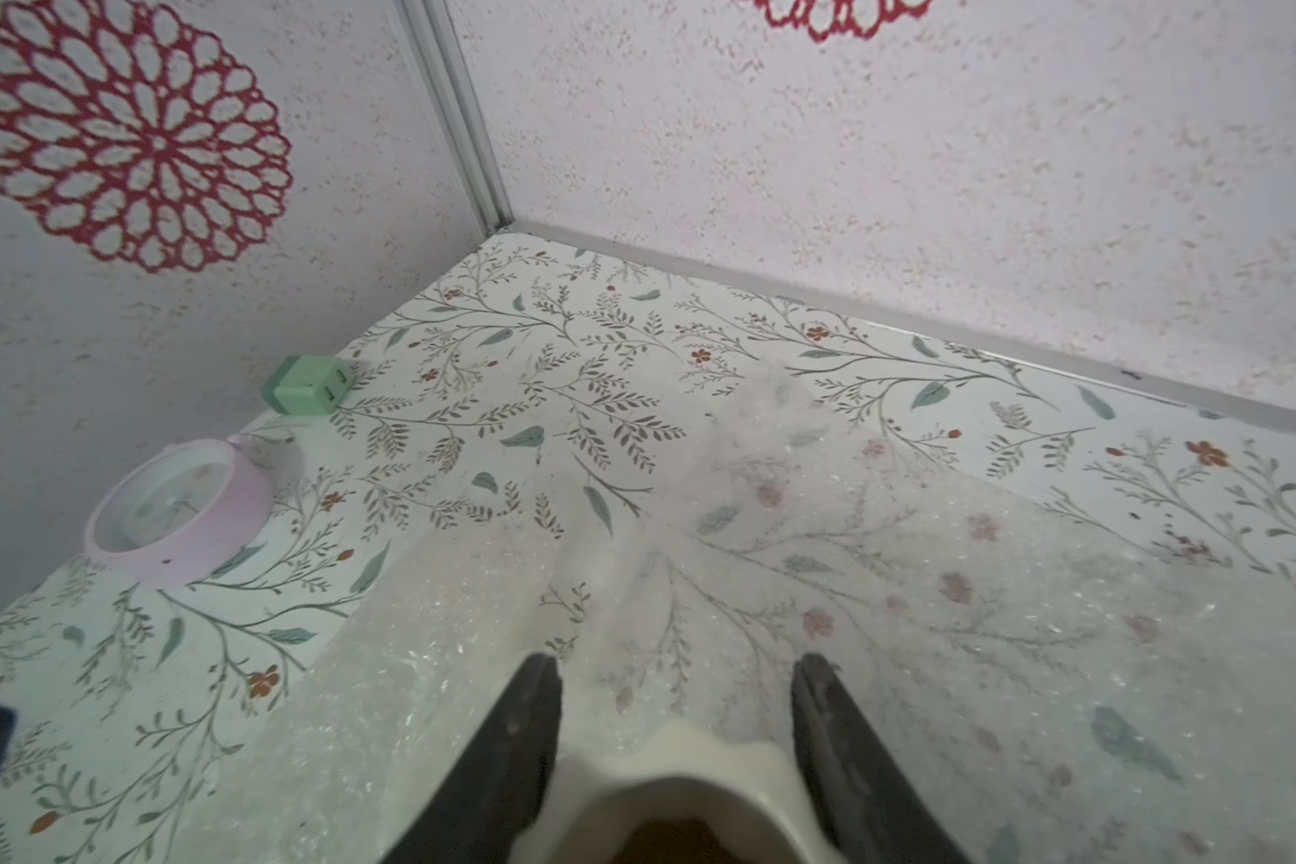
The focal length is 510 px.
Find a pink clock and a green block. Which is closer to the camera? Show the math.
Pink clock: at (178, 511), depth ≈ 32.3 cm
Green block: at (309, 381), depth ≈ 38.9 cm
Depths: 32.3 < 38.9
Closer to the camera: pink clock
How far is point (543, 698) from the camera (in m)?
0.084
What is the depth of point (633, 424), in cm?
36.4
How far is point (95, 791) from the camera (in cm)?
24.6
